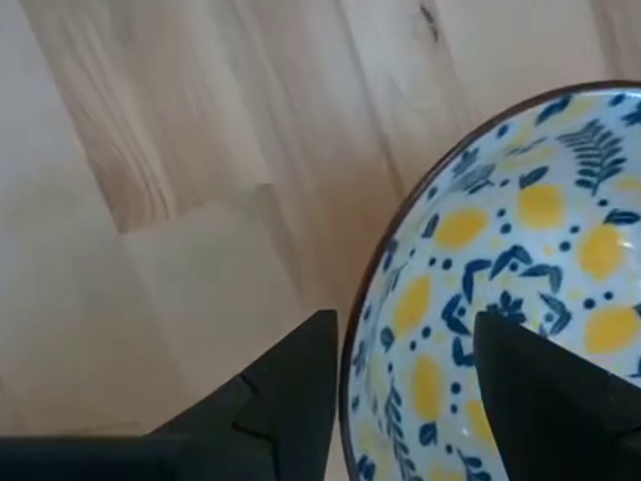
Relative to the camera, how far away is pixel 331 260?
14.8cm

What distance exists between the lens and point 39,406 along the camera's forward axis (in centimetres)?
14.2

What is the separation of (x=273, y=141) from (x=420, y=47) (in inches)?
1.98

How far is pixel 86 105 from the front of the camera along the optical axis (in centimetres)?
13.5

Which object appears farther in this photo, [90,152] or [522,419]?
[90,152]

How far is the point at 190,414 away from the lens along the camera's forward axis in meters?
0.065

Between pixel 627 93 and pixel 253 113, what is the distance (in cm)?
9.1

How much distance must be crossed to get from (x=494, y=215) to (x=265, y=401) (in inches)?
3.44

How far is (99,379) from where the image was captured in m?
0.143

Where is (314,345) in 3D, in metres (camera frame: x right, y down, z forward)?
(-0.001, 0.018, 0.087)

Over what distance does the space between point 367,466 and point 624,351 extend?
8.4 centimetres

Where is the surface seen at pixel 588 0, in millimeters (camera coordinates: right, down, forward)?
(82, -73, 149)

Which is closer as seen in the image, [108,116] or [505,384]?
[505,384]

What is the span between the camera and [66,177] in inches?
5.37

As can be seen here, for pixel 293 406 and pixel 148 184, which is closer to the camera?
pixel 293 406

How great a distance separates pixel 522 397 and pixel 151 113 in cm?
11.3

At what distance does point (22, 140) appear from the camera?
0.134m

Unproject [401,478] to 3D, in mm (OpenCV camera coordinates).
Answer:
(19, 56, 117)

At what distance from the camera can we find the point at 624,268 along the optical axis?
0.134m

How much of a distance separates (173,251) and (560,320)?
4.33 inches

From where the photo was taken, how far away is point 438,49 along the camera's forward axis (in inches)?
5.71
